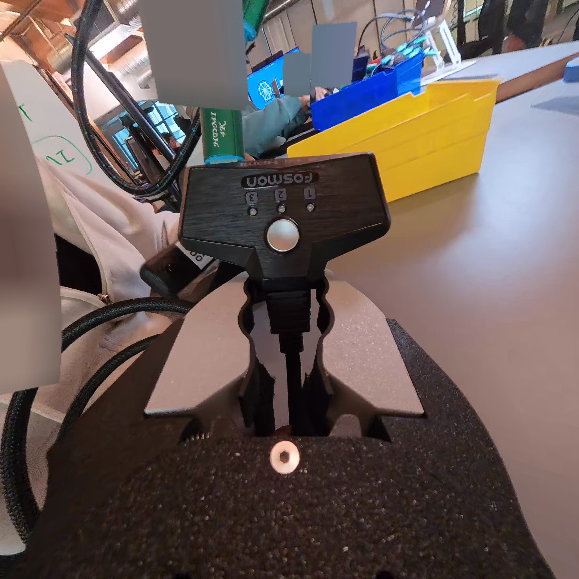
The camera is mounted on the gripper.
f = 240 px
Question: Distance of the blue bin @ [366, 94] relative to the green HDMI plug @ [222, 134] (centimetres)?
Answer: approx 79.1 cm

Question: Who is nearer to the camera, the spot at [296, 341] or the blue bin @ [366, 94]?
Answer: It's the spot at [296, 341].

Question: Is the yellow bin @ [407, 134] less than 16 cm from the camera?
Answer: no

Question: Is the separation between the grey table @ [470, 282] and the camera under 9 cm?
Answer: no

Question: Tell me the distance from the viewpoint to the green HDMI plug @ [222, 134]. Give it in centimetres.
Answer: I'd say 11.1 cm.

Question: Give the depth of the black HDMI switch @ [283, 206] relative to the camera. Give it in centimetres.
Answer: Close to 10.6 cm.

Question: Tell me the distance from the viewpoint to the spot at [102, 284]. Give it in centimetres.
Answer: Approximately 27.1 cm.

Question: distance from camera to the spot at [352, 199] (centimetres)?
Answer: Close to 10.5 cm.

